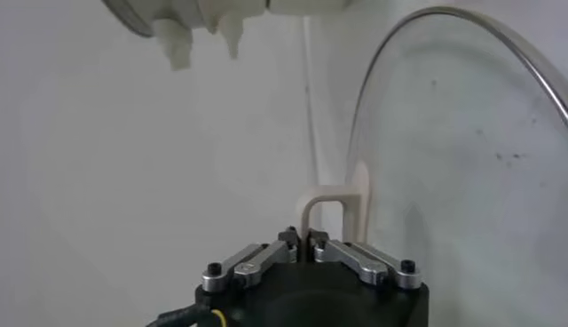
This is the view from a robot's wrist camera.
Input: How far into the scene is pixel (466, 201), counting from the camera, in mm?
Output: Pixel (466, 201) appears at a camera distance of 184 millimetres.
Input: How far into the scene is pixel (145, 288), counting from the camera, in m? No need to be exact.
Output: From where the picture was taken, pixel (145, 288) is about 0.64 metres away.
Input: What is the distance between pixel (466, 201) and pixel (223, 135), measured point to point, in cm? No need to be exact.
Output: The Euclidean distance from pixel (466, 201) to pixel (223, 135) measures 48 centimetres.
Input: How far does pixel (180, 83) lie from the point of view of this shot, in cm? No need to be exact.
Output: The estimated depth of pixel (180, 83) from the camera is 56 centimetres.
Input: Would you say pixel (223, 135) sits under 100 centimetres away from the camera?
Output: Yes
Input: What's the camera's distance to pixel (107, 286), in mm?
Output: The distance from the camera to pixel (107, 286) is 631 millimetres.
